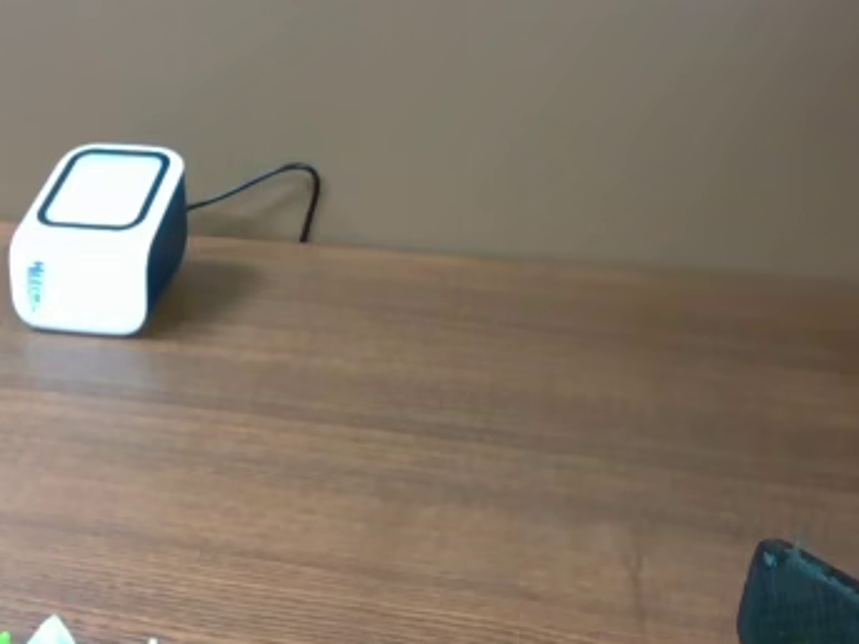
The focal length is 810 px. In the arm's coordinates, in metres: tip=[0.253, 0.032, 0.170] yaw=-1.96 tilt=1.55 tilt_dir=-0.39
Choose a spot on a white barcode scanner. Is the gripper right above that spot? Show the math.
White barcode scanner: at (101, 233)
Where the gripper would land: below the picture
Error right in the picture ≈ -0.154 m
Error up in the picture ≈ 0.382 m
Picture right, in the arm's axes = (cos(yaw), sin(yaw)) = (cos(-1.96), sin(-1.96)) = (-0.379, -0.925)
Picture up, in the arm's axes = (-sin(yaw), cos(yaw)) = (0.925, -0.379)
Move = error right · picture right + error up · picture up = -0.154 · (-0.379, -0.925) + 0.382 · (0.925, -0.379) = (0.412, -0.002) m
Goal = tip + move = (0.253, 0.032) + (0.412, -0.002) = (0.665, 0.030) m
Distance to move = √(0.412² + (-0.002)²) = 0.412 m
Lined up (within 0.02 m)? 0.412 ≥ 0.02, so no
